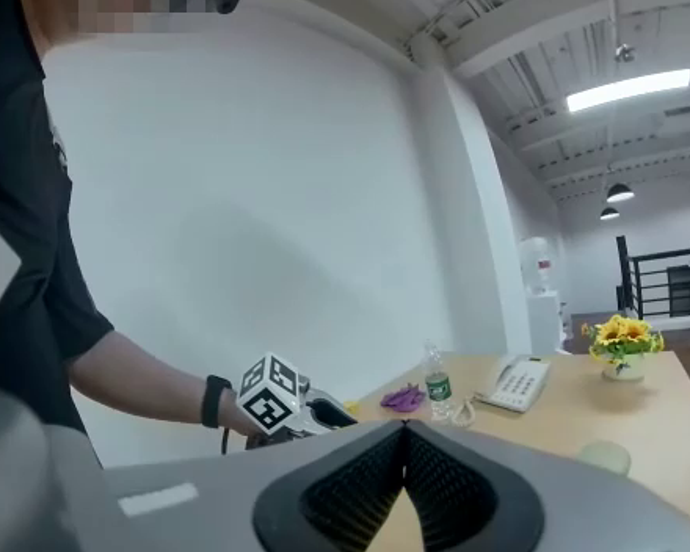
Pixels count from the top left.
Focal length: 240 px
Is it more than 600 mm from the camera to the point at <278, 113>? yes
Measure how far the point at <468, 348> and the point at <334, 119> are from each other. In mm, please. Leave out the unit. 1400
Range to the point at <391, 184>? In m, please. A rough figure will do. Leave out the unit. 1.15
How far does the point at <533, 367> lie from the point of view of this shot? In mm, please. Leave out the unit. 501
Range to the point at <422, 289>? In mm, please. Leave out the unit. 1135
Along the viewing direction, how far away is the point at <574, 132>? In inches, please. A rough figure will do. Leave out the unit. 76
